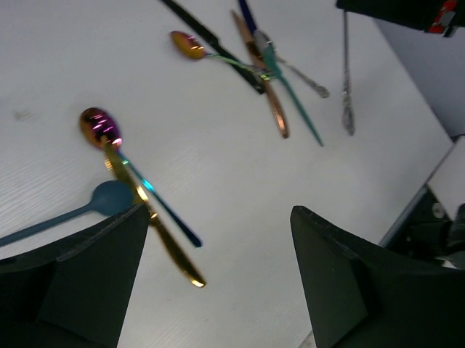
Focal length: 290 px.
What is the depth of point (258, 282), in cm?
37.3
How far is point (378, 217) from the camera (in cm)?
47.2
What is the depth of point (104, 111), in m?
0.319
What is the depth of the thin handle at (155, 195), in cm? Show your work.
True span ≈ 14.8 cm
Opposite edges: (119, 154), (200, 246)
Span in the image = √((200 - 119)² + (246 - 154)²) = 123 px
Distance from the camera = focal length × true span / span in the image = 290 × 14.8 / 123 = 34.9 cm
